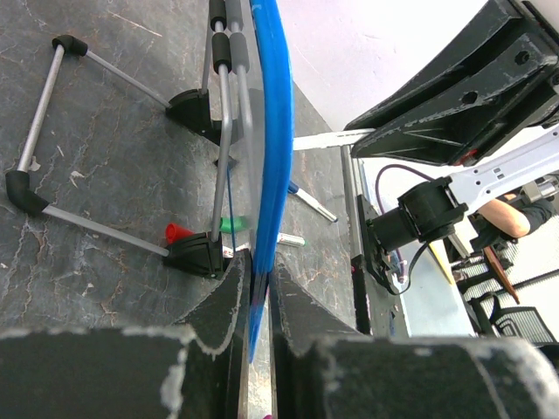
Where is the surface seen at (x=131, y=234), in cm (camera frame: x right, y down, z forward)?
(-9.5, 1.6, 24.0)

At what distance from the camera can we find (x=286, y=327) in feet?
0.245

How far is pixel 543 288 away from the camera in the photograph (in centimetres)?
290.0

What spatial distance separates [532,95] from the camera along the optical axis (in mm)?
238

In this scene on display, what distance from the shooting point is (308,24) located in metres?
0.737

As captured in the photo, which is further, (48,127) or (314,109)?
(314,109)

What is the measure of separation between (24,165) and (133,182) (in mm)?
73

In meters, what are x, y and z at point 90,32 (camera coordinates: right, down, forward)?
(-0.156, -0.146, 0.306)

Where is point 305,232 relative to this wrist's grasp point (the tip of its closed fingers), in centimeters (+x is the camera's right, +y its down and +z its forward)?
(3.8, 0.9, 30.9)

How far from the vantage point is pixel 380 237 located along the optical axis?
2.052 feet

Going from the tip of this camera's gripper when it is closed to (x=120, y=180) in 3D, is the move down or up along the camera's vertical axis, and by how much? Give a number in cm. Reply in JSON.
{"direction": "up", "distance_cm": 3.9}

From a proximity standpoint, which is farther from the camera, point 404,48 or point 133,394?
point 404,48

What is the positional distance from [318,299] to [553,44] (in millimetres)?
288

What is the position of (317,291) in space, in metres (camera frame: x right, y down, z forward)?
(0.041, 0.088, 0.411)

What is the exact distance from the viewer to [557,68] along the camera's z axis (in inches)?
8.70

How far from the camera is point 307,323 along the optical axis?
0.262 ft

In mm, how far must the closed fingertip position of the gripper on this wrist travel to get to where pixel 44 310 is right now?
112

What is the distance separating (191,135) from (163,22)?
165mm

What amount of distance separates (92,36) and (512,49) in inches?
12.01

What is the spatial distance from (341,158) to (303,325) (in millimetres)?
706

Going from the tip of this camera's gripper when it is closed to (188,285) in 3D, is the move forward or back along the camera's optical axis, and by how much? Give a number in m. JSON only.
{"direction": "forward", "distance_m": 0.109}

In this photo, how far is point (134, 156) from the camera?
27.7 cm

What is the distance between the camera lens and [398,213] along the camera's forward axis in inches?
24.20

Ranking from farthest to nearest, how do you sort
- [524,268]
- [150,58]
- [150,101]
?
1. [524,268]
2. [150,58]
3. [150,101]

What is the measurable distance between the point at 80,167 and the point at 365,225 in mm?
477

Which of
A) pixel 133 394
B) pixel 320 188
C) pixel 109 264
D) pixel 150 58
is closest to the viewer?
pixel 133 394

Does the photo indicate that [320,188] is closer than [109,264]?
No
